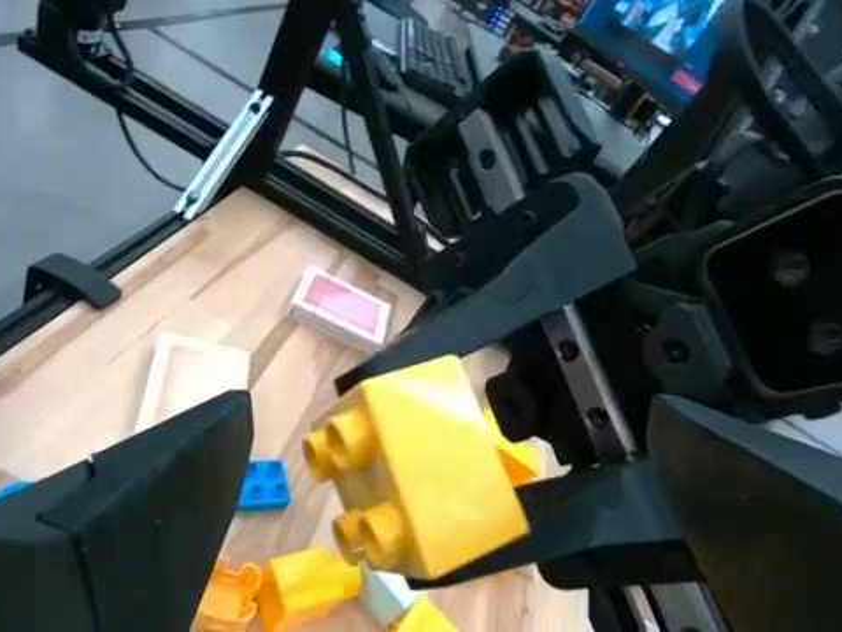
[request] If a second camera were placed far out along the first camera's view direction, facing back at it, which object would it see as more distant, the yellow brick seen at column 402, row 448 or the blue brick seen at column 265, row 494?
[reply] The yellow brick
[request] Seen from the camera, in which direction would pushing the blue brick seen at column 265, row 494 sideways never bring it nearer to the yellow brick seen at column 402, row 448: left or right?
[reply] Left
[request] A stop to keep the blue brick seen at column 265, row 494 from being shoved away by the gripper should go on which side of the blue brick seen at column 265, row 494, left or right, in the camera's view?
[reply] Left
